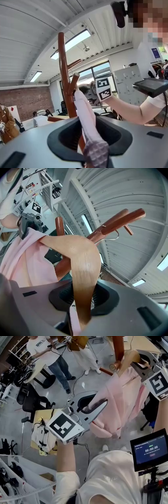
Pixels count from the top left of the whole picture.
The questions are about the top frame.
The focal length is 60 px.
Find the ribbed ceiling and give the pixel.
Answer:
[14,35]

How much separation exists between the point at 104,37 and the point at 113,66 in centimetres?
126.1

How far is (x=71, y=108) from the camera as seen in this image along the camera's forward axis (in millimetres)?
199

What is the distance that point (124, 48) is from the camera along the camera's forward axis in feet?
6.732

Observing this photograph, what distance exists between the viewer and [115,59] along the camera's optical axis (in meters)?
2.386

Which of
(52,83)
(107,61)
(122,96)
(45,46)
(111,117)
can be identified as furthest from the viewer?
(52,83)

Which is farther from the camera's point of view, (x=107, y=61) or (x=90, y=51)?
(x=107, y=61)

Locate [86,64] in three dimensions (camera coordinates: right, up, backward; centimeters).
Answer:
(12.4, 99.3, -302.4)

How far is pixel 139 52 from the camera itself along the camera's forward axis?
1.821m

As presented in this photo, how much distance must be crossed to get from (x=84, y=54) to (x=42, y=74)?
8.566ft

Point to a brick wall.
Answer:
[23, 101]

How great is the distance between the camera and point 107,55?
248.0 cm

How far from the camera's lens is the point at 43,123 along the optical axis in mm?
1207

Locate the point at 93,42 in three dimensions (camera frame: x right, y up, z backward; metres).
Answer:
(0.309, 1.436, -1.843)

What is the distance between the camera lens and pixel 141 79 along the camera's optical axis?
151.6cm

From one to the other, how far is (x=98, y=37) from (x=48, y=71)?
2953 mm

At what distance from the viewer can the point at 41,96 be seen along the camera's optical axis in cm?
397.6

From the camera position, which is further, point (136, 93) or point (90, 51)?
point (90, 51)

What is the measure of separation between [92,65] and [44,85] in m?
3.703
